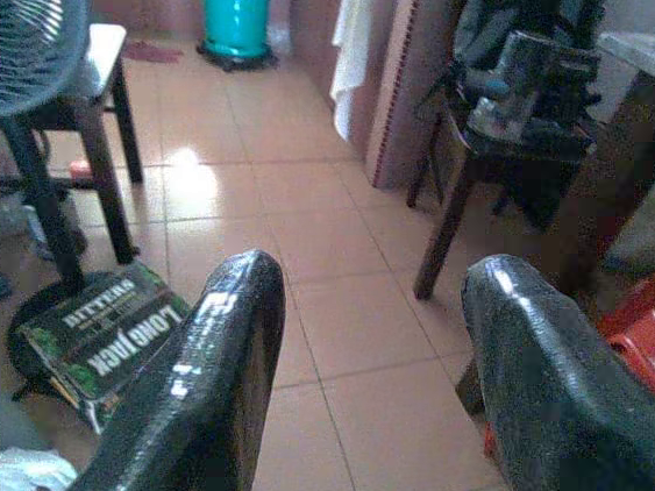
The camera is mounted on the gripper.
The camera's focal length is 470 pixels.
### Is point column 534, row 356 less than 6 in away from where the picture was taken?
[A] Yes [B] No
A

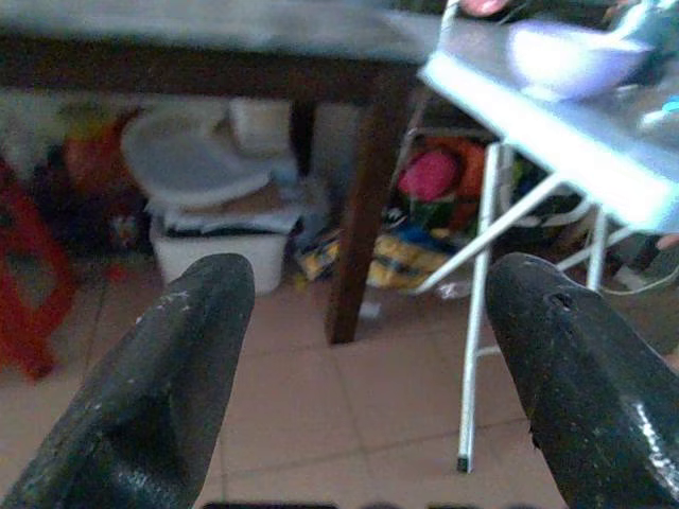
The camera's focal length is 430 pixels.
### Is point column 251, row 483 less than 10 in away from where the picture was taken?
[A] Yes [B] No
B

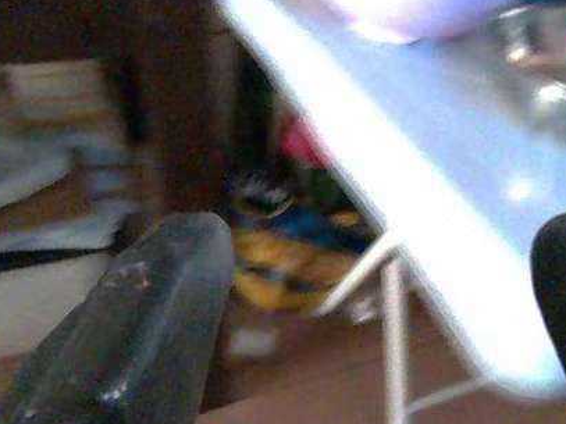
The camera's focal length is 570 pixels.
### Is point column 499, row 13 less than 5.1 in away from where the picture was taken?
[A] No [B] Yes
A

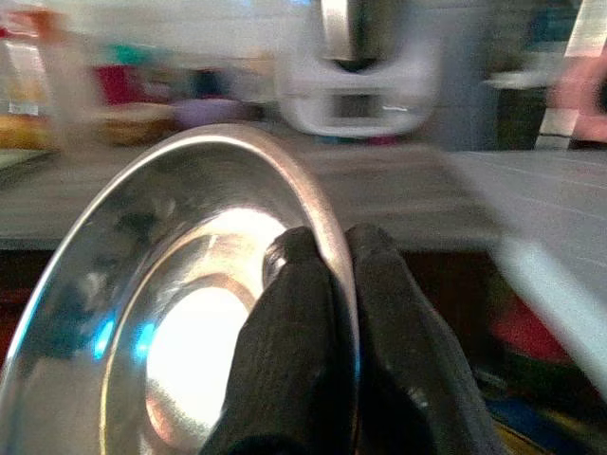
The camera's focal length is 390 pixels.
### Is point column 243, row 357 less than 1 in away from where the picture was taken?
[A] Yes [B] No
B

